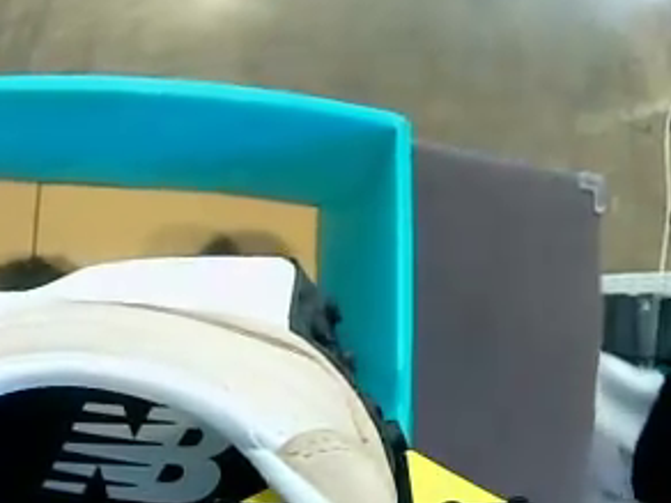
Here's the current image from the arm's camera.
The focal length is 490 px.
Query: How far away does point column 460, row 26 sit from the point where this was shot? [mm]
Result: 1417 mm, roughly.
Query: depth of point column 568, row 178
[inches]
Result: I'd estimate 18.5 in.
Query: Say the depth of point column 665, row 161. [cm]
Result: Depth: 173.6 cm.
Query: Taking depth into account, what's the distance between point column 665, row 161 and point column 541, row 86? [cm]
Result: Close to 77.9 cm.
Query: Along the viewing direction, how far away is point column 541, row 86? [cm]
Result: It's about 150.6 cm away.
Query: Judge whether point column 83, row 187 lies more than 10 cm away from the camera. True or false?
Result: True
